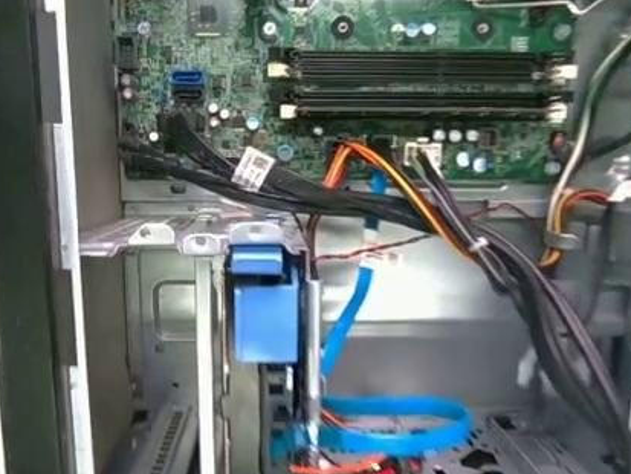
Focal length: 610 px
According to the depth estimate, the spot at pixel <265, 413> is 21.2 cm from the camera.
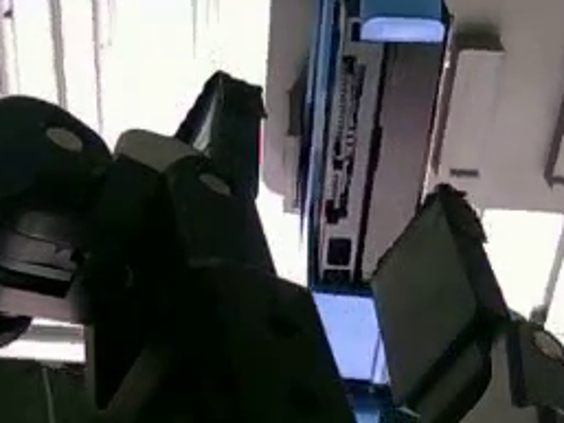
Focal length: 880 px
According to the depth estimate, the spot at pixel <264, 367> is 8.2 cm from the camera.
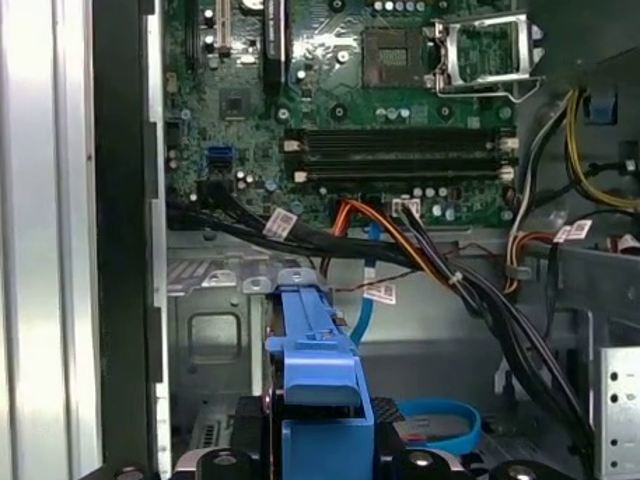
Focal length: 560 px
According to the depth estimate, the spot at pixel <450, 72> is 38.5 cm from the camera.
